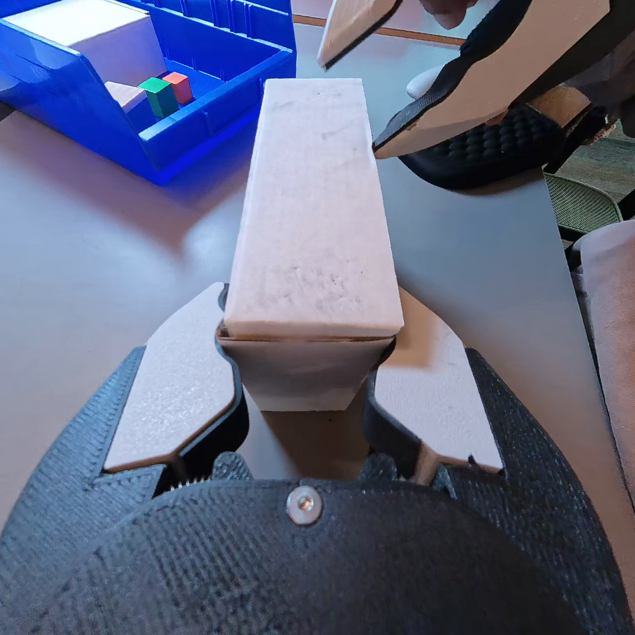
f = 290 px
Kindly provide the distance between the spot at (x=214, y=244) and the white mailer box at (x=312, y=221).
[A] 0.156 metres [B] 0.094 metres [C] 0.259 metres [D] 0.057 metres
[A]
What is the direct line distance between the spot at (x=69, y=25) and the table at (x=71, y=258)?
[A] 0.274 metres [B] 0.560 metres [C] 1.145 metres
[A]
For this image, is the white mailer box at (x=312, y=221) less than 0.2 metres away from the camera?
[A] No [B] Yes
[B]
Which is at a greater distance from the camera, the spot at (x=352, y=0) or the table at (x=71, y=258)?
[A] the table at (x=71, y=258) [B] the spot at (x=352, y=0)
[A]
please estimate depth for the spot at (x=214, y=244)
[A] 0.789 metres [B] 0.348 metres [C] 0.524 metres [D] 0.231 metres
[D]
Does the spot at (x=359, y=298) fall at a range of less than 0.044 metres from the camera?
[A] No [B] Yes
[A]
